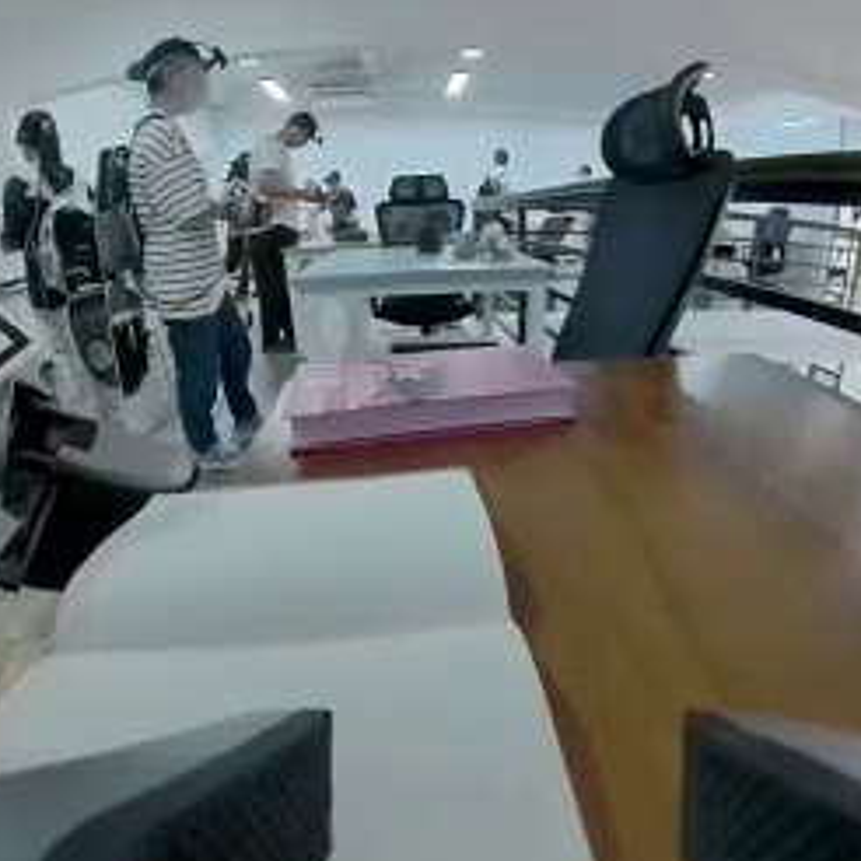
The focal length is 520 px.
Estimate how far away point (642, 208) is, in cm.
85.4
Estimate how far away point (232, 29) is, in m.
2.80
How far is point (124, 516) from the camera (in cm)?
29.0
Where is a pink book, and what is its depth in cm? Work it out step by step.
Pixel: (460, 386)
Opposite edges: (285, 409), (566, 378)
Size in the image = √((566 - 285)² + (409 - 378)²) = 283 px
True size ≈ 24.1 cm
Depth = focal length × true size / size in the image = 520 × 24.1 / 283 = 44.3 cm
